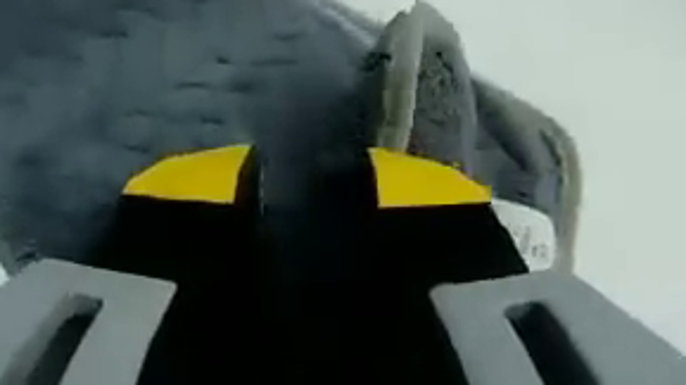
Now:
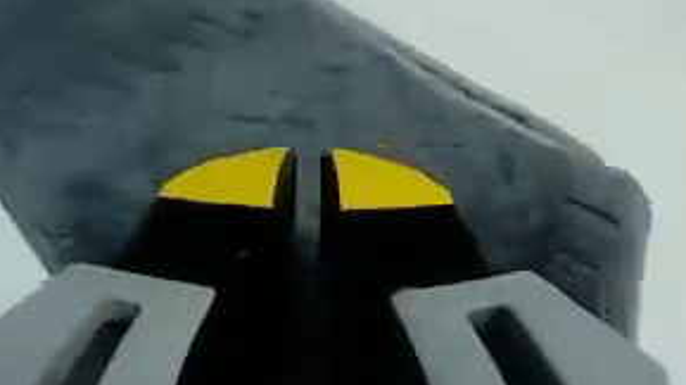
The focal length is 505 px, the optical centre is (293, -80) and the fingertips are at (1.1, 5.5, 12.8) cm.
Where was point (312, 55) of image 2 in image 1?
[264, 24]
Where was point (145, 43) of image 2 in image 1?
[95, 12]
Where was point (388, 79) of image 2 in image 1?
[339, 46]
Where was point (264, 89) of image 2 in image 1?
[215, 55]
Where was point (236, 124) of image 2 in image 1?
[185, 91]
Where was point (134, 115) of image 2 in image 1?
[81, 84]
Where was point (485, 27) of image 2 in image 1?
out of view
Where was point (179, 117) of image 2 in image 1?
[128, 86]
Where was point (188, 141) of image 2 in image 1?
[137, 110]
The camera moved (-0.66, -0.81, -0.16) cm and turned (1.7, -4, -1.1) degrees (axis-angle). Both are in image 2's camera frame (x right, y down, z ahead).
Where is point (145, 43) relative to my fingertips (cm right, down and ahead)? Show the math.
Match in image 1: (95, 12)
Lens distortion: large, but it mostly cancels out here
With the camera's turn undone = (95, 12) rotated by (-1.7, 4, 1.1) degrees = (132, 22)
Shift in y = 22 − 43 = -21 px
Pixels from centre = 22 − (-80) = 102 px
Depth = (focal length × move down − pixels from centre × move ahead) / shift = (505 × (-0.81) − 102 × (-0.16)) / (-21) = (-409.05 − (-16.32)) / (-21) = -392.73 / (-21) = 18.7 cm
Right of the camera ≈ -5.8 cm
Down from the camera ≈ 4.8 cm
Offset = (right, down, depth) − fingertips = (-5.8, 4.8, 18.7) − (1.1, 5.5, 12.8) = (-6.9, -0.7, 5.9) cm
Would closing now pinch that exact spot? no
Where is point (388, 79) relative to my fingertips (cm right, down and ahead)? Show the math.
Match in image 1: (339, 46)
Lens distortion: too large to triangulate
Depth by eye ≈ 20.8 cm
Right of the camera ≈ 4.1 cm
Down from the camera ≈ 6.9 cm
Offset = (right, down, depth) − fingertips = (4.1, 6.9, 20.8) − (1.1, 5.5, 12.8) = (3.0, 1.4, 8.0) cm
Would closing now pinch that exact spot? no
